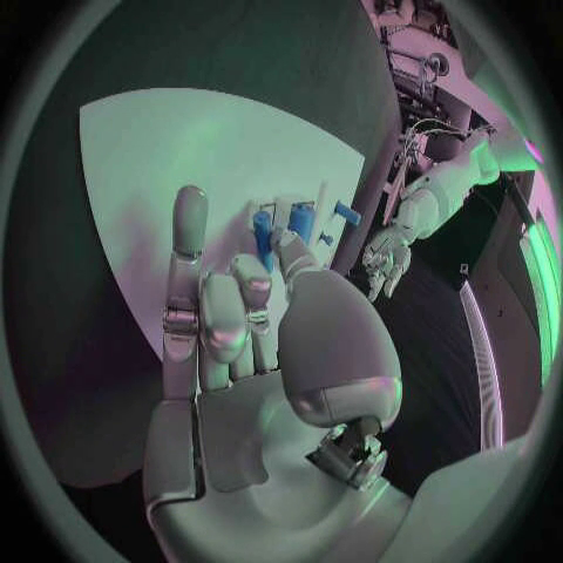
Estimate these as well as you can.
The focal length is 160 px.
Input: How much distance separates the camera from the spot at (223, 115)? Round it.
Output: Approx. 0.08 metres.
Input: Tell me the distance from the viewpoint to the spot at (408, 386). Round it.
Output: Approx. 0.72 metres.
Input: nearer the camera? the spot at (341, 138) or the spot at (170, 210)
Output: The spot at (170, 210).
Input: camera to the spot at (294, 135) distance pls
Round it.
Output: Approx. 0.13 metres.
Input: Calculate the distance from the spot at (337, 129) to the spot at (223, 115). Round it.
Output: Approx. 0.16 metres.
Input: Is it the case that the spot at (137, 304) lies farther from the camera than the spot at (337, 129)?
Output: No.
Input: Any idea how far the spot at (341, 138) is from the spot at (170, 210)? Round it.
Output: Approx. 0.23 metres.
Input: How far is it from the spot at (294, 135) over to the spot at (408, 386)? Round it.
Output: Approx. 1.20 metres.
